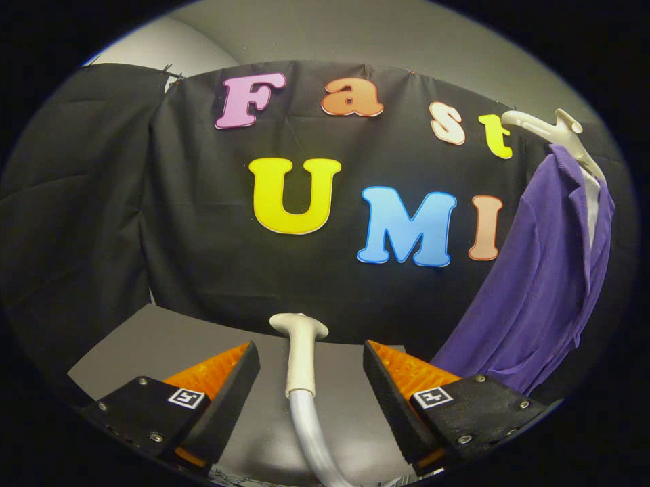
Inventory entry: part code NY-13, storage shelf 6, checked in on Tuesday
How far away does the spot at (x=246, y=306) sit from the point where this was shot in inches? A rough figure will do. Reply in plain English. About 31 in from the camera.
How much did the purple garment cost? The photo can't show its price.
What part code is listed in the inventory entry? NY-13
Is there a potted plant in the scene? No, there is no potted plant in view.
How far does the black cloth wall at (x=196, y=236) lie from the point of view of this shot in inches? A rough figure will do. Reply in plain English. The black cloth wall at (x=196, y=236) sits about 27 in away.
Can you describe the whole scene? A fisheye view shows a black cloth backdrop with large colorful letters on it and a purple garment hanging at the right. Below, two black and orange gripper fingers sit on either side of a pale handle-like object attached to a gray hose, with a gray surface behind them.
